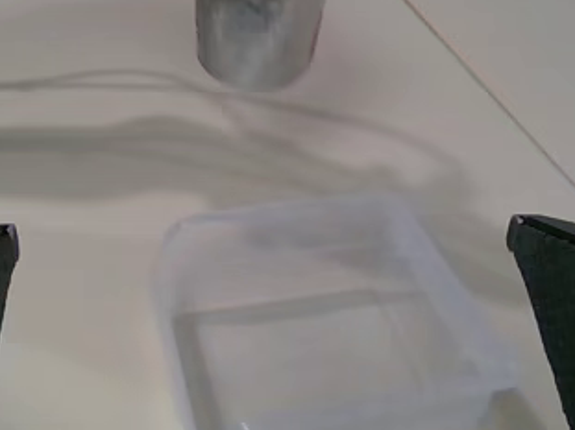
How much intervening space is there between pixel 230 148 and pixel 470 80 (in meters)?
0.18

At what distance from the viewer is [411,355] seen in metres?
0.30

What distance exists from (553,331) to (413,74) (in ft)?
1.37

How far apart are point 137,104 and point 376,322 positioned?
0.21 m

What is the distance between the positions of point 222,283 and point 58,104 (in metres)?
0.18

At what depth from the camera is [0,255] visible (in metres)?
0.09

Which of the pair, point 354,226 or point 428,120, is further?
point 428,120

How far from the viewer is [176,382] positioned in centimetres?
27.0

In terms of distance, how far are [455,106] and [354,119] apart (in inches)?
2.72

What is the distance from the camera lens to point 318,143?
0.42 meters

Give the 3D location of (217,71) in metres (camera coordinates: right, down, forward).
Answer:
(-0.030, -0.061, 0.304)

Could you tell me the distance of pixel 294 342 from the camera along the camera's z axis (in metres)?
0.30

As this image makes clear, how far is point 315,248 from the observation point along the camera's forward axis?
1.127 ft

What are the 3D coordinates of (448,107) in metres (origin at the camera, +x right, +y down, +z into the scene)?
(0.099, -0.067, 0.464)

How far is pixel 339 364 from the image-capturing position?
29.3 centimetres

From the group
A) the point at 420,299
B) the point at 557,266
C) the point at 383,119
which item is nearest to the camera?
the point at 557,266

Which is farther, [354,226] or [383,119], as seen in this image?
[383,119]

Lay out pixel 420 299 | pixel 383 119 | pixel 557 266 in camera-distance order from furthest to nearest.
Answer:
pixel 383 119
pixel 420 299
pixel 557 266

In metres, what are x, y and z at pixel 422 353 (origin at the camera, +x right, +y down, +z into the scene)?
(0.053, 0.055, 0.301)

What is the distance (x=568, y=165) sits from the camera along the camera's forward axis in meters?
0.42

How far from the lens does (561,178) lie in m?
0.41

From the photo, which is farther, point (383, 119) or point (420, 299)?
point (383, 119)

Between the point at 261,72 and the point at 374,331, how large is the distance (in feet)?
0.38
